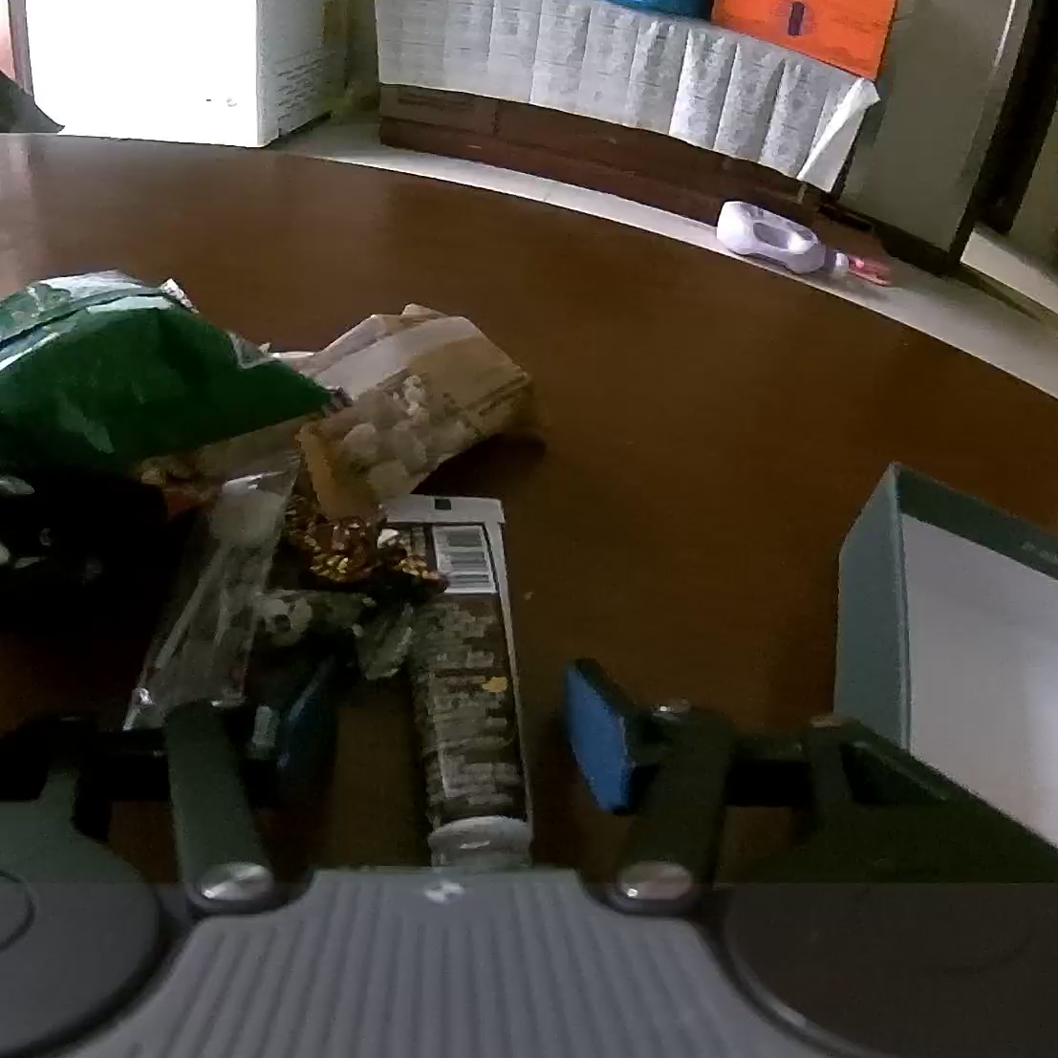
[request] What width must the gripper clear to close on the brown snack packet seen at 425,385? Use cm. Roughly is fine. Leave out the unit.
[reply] 5
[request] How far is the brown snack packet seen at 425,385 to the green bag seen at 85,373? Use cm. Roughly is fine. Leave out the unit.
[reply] 9
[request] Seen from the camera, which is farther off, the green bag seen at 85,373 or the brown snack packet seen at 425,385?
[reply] brown snack packet
